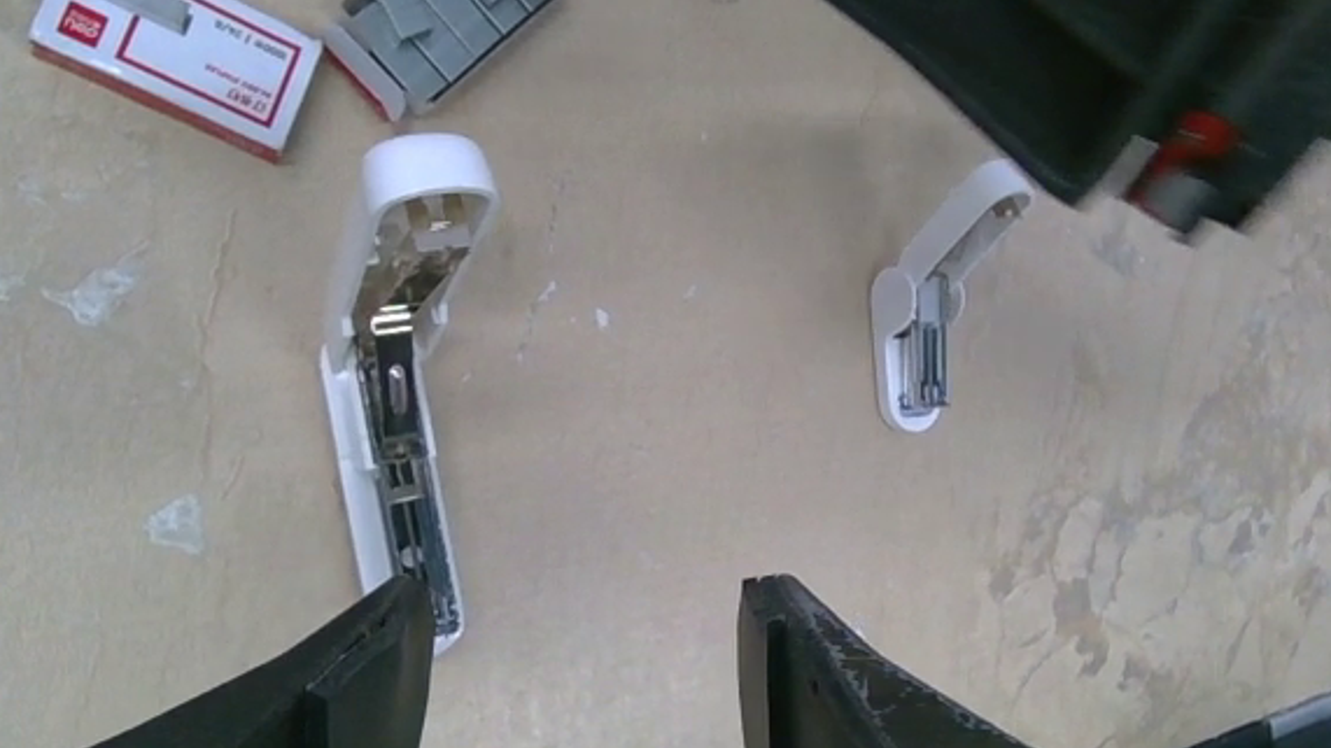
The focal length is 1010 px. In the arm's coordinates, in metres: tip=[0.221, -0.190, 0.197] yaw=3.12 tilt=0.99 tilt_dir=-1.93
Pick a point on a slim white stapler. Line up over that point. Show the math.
Slim white stapler: pixel (395, 385)
Going straight down, the gripper lands at: (364, 548)
Offset right in the image ≈ 0.001 m
Offset up in the image ≈ 0.046 m
Image right, in the arm's axes = (cos(yaw), sin(yaw)) = (cos(3.12), sin(3.12)) = (-1.000, 0.022)
Image up, in the arm's axes = (-sin(yaw), cos(yaw)) = (-0.022, -1.000)
Move = offset right · image right + offset up · image up = 0.001 · (-1.000, 0.022) + 0.046 · (-0.022, -1.000) = (-0.002, -0.046) m
Target = tip + move = (0.221, -0.190) + (-0.002, -0.046) = (0.219, -0.236) m
Distance to move = √((-0.002)² + (-0.046)²) = 0.046 m
Lined up to begin with (within 0.02 m)? 0.046 ≥ 0.02, so no
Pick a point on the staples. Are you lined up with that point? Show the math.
Staples: pixel (451, 3)
Going straight down, the gripper lands at: (364, 548)
Offset right in the image ≈ 0.022 m
Offset up in the image ≈ 0.175 m
Image right, in the arm's axes = (cos(yaw), sin(yaw)) = (cos(3.12), sin(3.12)) = (-1.000, 0.022)
Image up, in the arm's axes = (-sin(yaw), cos(yaw)) = (-0.022, -1.000)
Move = offset right · image right + offset up · image up = 0.022 · (-1.000, 0.022) + 0.175 · (-0.022, -1.000) = (-0.026, -0.175) m
Target = tip + move = (0.221, -0.190) + (-0.026, -0.175) = (0.195, -0.365) m
Distance to move = √((-0.026)² + (-0.175)²) = 0.177 m
Lined up (within 0.02 m)? 0.177 ≥ 0.02, so no
